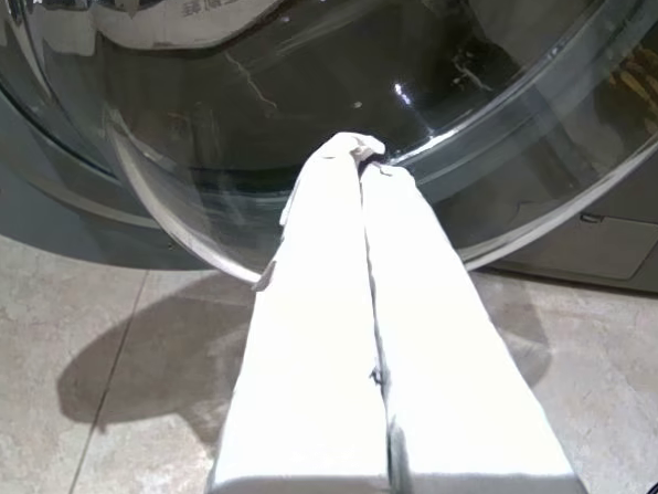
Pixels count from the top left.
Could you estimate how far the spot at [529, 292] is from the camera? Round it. Roughly 37 inches from the viewpoint.
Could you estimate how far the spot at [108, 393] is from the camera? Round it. Roughly 33 inches from the viewpoint.
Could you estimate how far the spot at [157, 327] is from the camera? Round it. Roughly 35 inches from the viewpoint.
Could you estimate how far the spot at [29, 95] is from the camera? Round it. Roughly 13 inches from the viewpoint.
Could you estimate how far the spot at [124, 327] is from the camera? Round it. Roughly 35 inches from the viewpoint.
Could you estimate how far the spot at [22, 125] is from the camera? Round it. Roughly 14 inches from the viewpoint.
